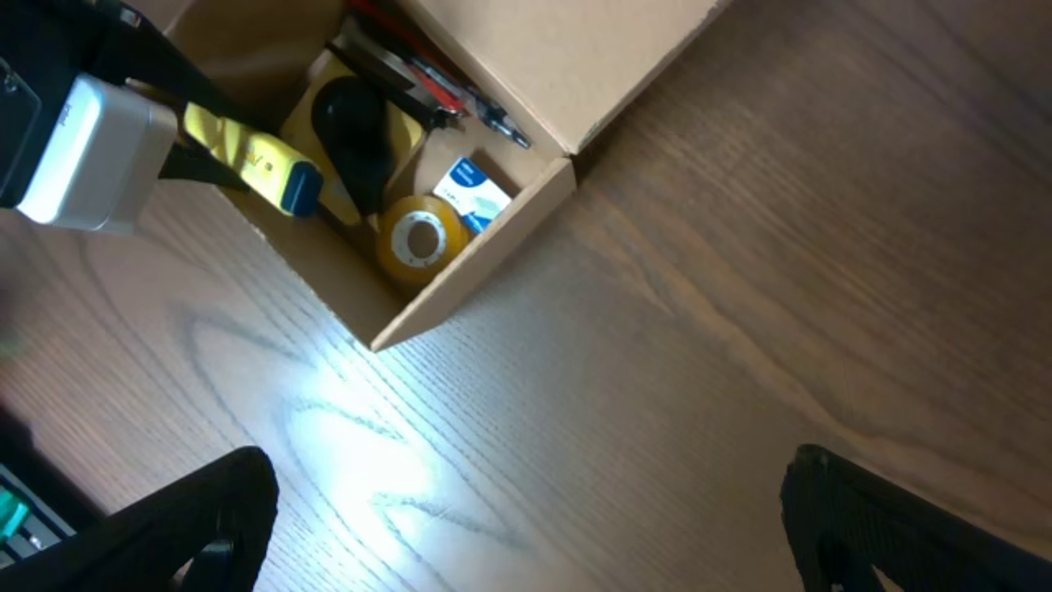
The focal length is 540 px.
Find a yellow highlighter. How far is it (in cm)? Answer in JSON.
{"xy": [272, 166], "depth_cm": 23.0}
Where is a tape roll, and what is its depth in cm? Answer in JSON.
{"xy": [424, 237], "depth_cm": 33.6}
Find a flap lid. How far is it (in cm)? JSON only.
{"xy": [576, 51], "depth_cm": 23.4}
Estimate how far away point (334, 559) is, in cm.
37.9
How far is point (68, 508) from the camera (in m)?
0.397
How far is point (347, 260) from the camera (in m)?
0.329
